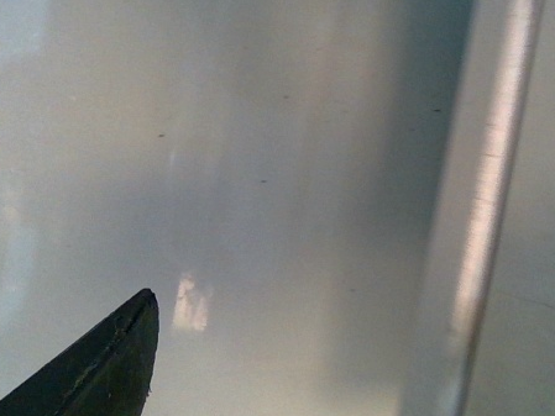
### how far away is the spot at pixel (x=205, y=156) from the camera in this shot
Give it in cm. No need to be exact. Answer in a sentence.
The distance between the lens and the spot at pixel (x=205, y=156) is 24 centimetres.

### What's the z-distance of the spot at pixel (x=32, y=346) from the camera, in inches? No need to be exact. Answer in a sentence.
From the lens, the spot at pixel (x=32, y=346) is about 9 inches away.

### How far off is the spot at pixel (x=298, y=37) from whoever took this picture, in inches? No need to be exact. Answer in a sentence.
Relative to the camera, the spot at pixel (x=298, y=37) sits at a depth of 10 inches.

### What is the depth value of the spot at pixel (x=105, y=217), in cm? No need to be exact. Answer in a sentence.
Relative to the camera, the spot at pixel (x=105, y=217) sits at a depth of 23 centimetres.

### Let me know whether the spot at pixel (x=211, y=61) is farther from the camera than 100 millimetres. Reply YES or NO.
YES.

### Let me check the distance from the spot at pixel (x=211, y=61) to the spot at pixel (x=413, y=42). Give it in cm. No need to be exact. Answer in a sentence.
The straight-line distance between the spot at pixel (x=211, y=61) and the spot at pixel (x=413, y=42) is 13 centimetres.

